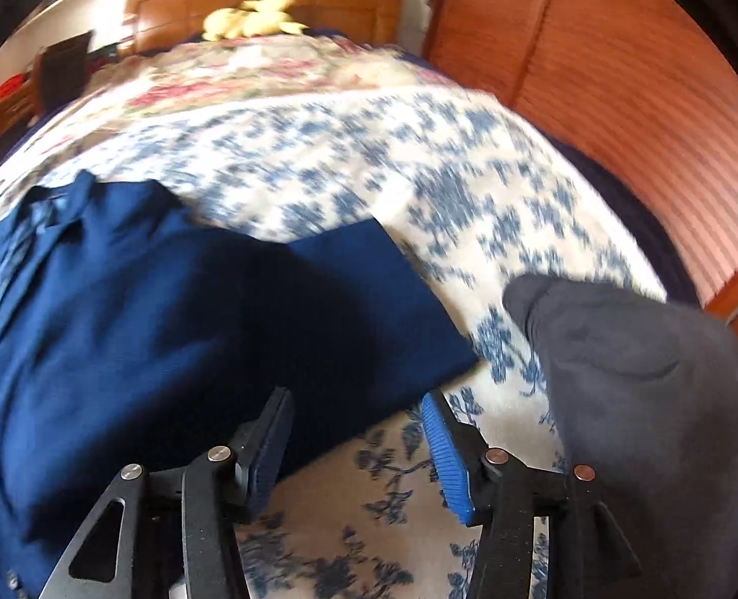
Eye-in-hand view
Do you have the bedspread in sight? Yes
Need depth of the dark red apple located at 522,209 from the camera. No dark red apple in view, so I can't say.
